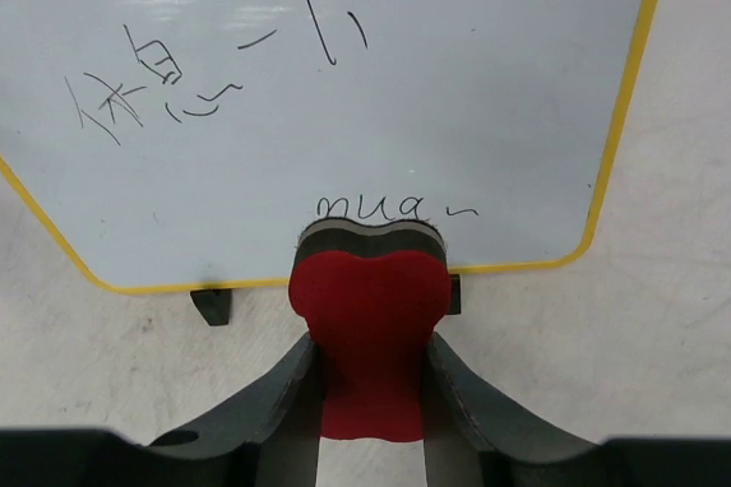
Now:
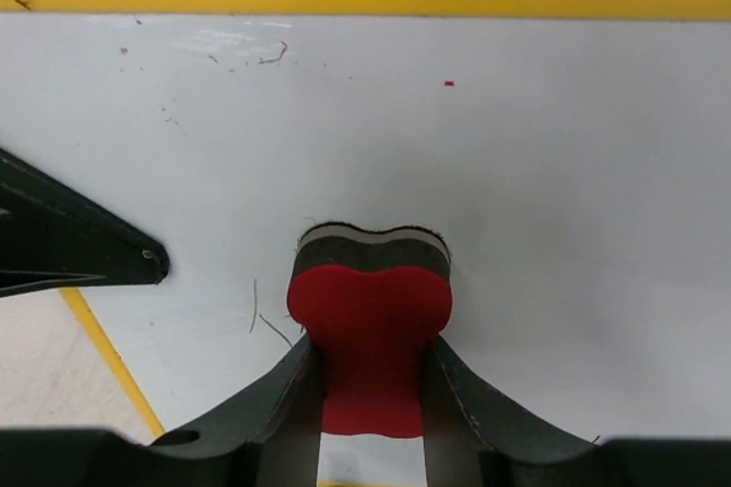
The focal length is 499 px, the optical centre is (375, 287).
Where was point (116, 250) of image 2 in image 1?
moved
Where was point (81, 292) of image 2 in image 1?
moved
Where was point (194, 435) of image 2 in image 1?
on the gripper
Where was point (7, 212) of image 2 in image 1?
out of view
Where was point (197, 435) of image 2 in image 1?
on the gripper
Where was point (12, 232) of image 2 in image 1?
out of view
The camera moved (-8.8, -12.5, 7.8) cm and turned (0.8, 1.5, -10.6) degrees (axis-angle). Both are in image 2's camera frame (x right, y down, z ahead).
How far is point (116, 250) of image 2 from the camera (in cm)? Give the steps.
Same point in image 1: it moved, so can't triangulate
Estimated depth ≈ 12.5 cm
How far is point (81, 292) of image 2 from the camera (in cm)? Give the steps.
Same point in image 1: it moved, so can't triangulate
Estimated depth ≈ 14.2 cm
